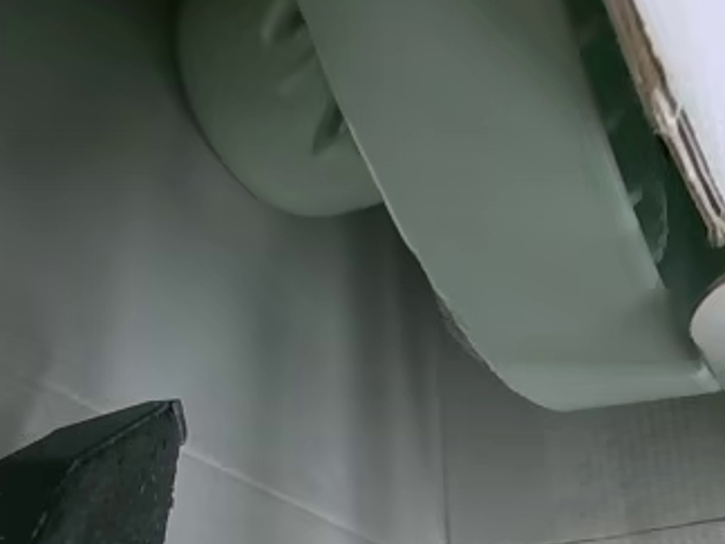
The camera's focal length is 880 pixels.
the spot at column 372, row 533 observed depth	15.7 cm
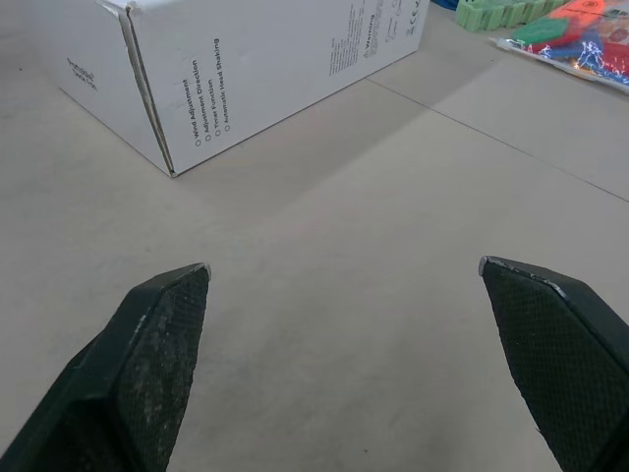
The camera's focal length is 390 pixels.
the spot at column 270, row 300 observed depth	15.4 cm
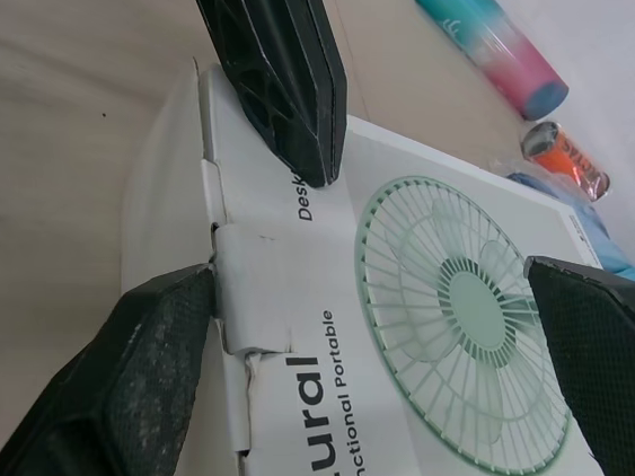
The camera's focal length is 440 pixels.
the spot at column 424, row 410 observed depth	11.4 cm
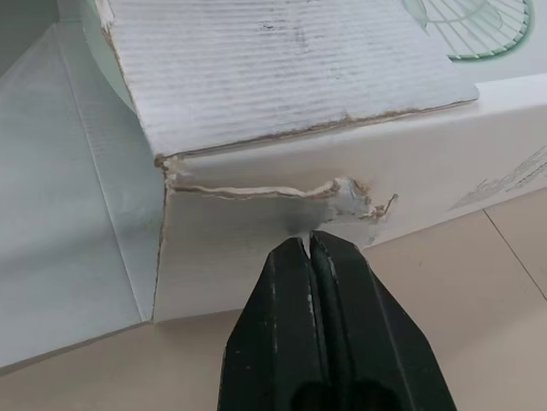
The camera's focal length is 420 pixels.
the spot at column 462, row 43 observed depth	11.2 cm
